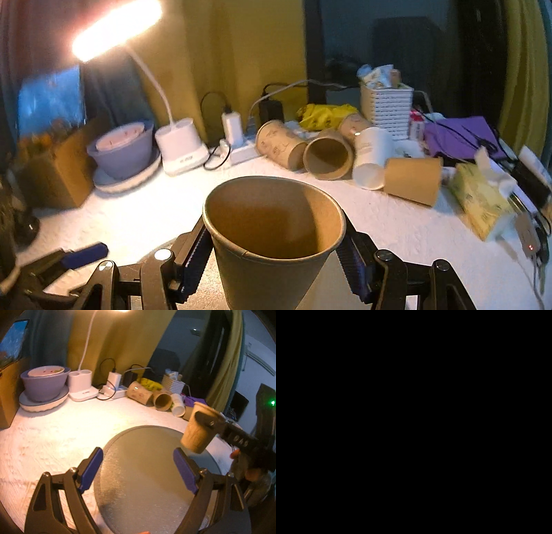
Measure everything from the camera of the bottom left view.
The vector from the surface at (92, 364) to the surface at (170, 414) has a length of 350 mm.
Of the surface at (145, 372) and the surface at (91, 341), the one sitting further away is the surface at (145, 372).
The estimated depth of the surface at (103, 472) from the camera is 144 mm.
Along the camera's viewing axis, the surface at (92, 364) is 307 mm out.
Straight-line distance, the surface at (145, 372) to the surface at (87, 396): 319 mm.
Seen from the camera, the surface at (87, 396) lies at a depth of 300 mm.
